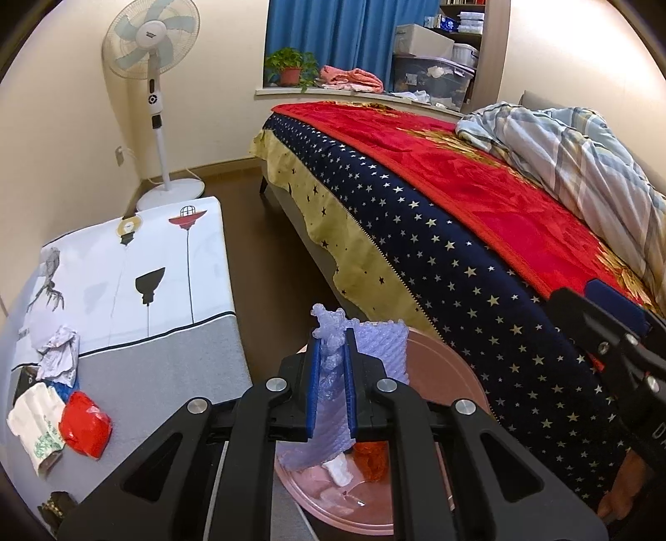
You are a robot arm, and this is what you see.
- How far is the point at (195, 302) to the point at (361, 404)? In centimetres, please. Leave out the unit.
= 28.6
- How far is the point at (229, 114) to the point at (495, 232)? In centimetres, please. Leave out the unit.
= 145.7
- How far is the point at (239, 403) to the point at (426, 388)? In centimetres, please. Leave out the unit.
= 31.9
